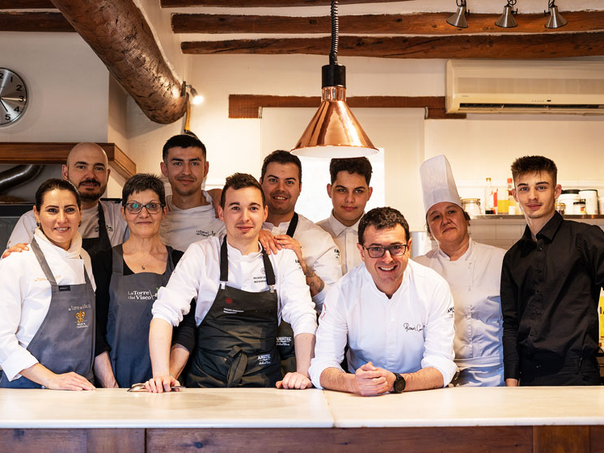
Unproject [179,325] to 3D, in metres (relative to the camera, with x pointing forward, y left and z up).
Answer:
(2.74, 0.50, -0.41)

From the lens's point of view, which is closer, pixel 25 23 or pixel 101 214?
pixel 101 214

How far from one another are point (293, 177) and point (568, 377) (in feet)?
4.86

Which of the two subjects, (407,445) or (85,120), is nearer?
(407,445)

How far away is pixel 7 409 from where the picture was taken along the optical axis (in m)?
1.96

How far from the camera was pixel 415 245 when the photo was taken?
540 cm

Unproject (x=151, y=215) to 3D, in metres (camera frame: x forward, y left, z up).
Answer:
(2.89, 0.65, 0.05)

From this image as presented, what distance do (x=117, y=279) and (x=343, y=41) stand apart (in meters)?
3.06

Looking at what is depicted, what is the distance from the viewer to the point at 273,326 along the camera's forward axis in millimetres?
2732

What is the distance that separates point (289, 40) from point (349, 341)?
3244 millimetres

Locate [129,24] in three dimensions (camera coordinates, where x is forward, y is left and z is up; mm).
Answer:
(3249, 837, 980)

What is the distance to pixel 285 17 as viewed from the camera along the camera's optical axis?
4.87 m

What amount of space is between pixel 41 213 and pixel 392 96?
11.0 ft

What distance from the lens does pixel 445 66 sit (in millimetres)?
5398

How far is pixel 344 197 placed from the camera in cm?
330

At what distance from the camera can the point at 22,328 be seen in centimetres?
262

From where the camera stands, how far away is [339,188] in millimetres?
3316

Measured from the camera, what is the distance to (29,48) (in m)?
4.55

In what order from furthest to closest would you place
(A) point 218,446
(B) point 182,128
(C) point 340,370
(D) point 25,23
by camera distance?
1. (B) point 182,128
2. (D) point 25,23
3. (C) point 340,370
4. (A) point 218,446

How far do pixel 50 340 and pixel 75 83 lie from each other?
2.45 meters

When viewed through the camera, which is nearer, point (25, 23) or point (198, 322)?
point (198, 322)

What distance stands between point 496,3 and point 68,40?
2977 millimetres

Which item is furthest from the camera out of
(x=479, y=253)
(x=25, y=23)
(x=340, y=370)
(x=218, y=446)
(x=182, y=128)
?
(x=182, y=128)
